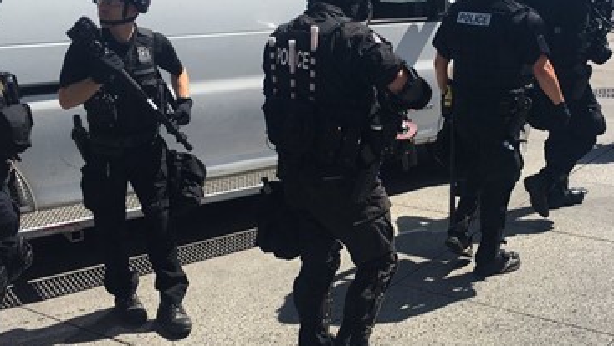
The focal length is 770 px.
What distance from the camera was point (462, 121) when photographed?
14.9 ft

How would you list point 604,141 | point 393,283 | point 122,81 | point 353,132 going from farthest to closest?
point 604,141
point 393,283
point 122,81
point 353,132

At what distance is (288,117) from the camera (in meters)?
3.23

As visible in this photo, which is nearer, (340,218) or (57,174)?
(340,218)

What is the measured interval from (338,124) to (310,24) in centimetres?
44

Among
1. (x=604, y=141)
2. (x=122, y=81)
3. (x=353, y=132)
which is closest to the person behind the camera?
(x=353, y=132)

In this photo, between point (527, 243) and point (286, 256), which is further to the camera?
point (527, 243)

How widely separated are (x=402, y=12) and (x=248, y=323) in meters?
3.03

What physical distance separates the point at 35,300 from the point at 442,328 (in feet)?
7.83

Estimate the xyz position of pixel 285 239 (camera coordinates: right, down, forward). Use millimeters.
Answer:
(-92, 294, 3472)

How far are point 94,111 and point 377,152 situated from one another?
1512mm

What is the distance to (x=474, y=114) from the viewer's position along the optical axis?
14.7ft

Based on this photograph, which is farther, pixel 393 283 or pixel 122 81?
pixel 393 283

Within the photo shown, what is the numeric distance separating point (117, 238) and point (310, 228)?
130 centimetres

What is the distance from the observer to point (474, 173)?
15.0ft

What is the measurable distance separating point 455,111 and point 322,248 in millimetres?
1595

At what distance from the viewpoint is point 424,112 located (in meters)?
6.47

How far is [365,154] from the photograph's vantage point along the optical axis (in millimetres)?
3236

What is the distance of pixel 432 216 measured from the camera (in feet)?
19.5

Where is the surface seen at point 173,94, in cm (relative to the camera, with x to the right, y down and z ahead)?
(-72, -43, 430)

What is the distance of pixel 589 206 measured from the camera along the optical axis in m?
5.89

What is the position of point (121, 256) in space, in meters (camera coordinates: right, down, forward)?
(-0.98, 0.44, 4.30)

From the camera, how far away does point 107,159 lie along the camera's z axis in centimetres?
410
